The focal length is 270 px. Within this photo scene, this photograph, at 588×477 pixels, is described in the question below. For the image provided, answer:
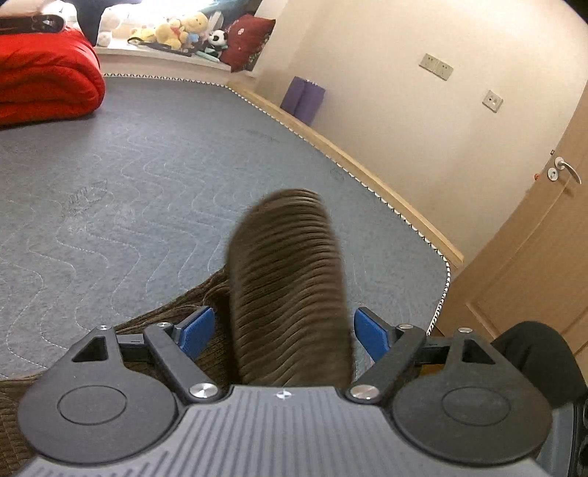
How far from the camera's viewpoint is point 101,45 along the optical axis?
31.06 inches

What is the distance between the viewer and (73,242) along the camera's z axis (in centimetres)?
32.6

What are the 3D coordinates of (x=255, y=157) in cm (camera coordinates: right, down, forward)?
(-9.7, -27.0, 81.4)

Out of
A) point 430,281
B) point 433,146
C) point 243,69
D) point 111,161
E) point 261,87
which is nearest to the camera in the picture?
point 111,161

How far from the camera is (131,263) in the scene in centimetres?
35.7

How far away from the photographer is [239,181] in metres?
0.663

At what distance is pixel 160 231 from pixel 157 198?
3.72 inches

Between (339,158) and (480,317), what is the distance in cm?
102.4

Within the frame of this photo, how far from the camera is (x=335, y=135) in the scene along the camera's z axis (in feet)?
4.944

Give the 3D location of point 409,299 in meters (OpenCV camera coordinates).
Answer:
(0.290, 0.131, 0.596)

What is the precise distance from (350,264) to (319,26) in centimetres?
164.0

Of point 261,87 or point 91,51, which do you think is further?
point 261,87

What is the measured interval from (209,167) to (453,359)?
68.0 centimetres

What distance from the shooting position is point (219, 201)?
0.565 metres

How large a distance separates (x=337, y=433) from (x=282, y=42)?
1.903 metres

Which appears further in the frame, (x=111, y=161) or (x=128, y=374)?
(x=111, y=161)

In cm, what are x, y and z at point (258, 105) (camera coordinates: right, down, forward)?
(-14.9, -73.9, 132.4)

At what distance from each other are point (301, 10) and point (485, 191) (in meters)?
1.518

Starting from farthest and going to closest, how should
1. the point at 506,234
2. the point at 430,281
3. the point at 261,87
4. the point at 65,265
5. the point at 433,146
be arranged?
the point at 261,87
the point at 433,146
the point at 506,234
the point at 430,281
the point at 65,265

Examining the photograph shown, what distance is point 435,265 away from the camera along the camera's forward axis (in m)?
0.810

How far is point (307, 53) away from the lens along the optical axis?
1.461 m

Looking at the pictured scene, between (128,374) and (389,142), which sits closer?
(128,374)

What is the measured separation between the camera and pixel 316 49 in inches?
55.80
